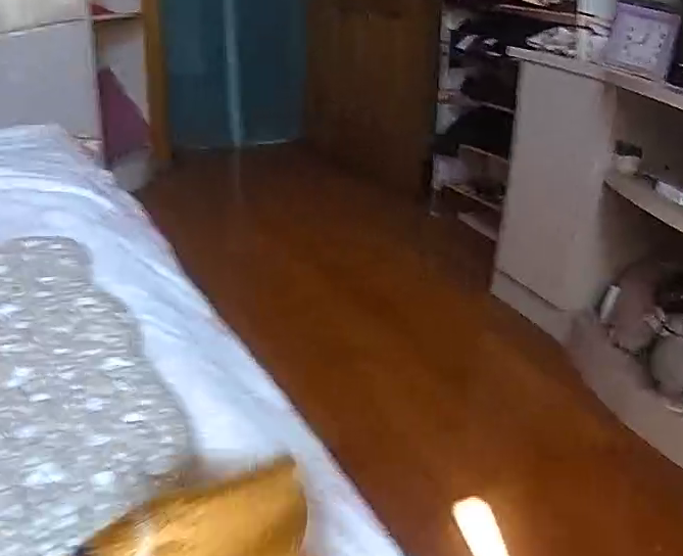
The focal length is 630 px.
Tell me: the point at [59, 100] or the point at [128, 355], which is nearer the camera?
The point at [128, 355].

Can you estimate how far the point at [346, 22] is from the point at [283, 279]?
Approx. 1.47 m.

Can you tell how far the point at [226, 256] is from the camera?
Approx. 1.77 m.

